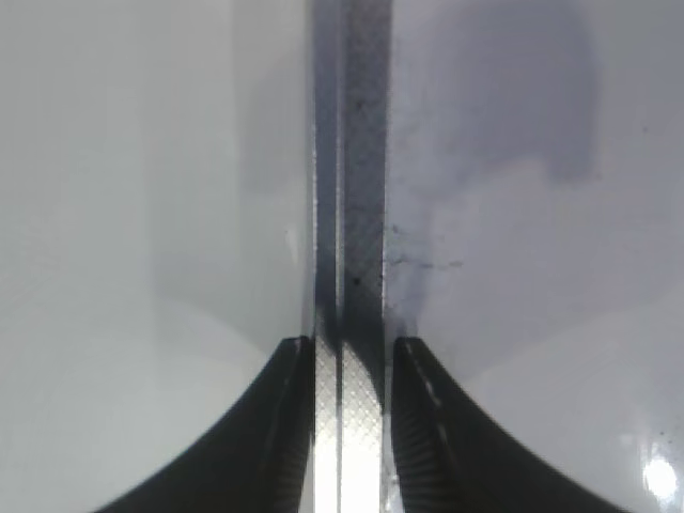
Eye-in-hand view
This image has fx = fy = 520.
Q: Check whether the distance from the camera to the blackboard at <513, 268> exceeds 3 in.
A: Yes
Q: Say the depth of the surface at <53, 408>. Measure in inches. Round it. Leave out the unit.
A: 5
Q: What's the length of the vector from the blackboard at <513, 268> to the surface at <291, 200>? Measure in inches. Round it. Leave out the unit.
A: 2
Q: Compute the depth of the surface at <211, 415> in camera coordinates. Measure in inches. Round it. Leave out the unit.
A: 5
